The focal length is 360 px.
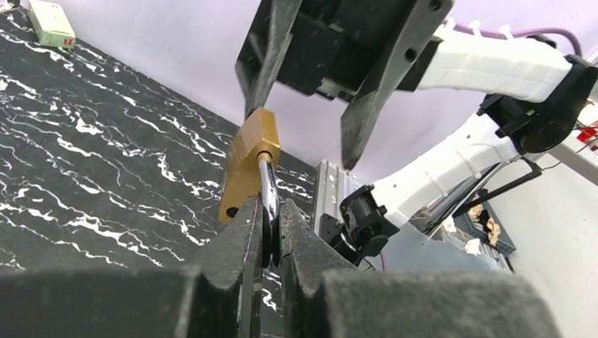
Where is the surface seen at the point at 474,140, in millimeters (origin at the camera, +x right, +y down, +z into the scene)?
(235, -38, 497)

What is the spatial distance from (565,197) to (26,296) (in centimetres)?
326.5

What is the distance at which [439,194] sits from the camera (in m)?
0.530

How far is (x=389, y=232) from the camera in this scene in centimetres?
55.8

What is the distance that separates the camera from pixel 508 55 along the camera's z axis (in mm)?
387

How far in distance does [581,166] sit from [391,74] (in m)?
0.774

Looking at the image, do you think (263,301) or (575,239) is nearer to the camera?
(263,301)

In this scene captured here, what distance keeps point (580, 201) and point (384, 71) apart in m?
3.019

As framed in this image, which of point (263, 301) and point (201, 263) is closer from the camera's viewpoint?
point (201, 263)

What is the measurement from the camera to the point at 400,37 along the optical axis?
219 millimetres

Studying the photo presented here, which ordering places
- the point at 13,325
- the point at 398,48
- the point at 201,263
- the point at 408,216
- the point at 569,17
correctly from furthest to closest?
the point at 569,17, the point at 408,216, the point at 398,48, the point at 201,263, the point at 13,325

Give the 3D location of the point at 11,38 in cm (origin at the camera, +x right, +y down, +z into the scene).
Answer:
(-51.8, -23.5, 60.8)

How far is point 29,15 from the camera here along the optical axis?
0.669 m

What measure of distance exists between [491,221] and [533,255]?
348 mm

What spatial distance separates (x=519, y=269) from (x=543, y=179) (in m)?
0.737

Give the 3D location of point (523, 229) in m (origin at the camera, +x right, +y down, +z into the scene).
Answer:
(1.692, 0.461, 2.827)

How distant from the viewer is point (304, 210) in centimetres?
70.4

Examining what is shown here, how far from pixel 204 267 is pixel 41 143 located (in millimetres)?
545

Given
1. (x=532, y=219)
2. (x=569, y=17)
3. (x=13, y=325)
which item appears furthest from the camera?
(x=532, y=219)

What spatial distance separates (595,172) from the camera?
30.71 inches

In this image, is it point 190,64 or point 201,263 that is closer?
point 201,263

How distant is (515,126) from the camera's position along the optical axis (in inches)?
18.26

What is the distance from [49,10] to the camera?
670 mm
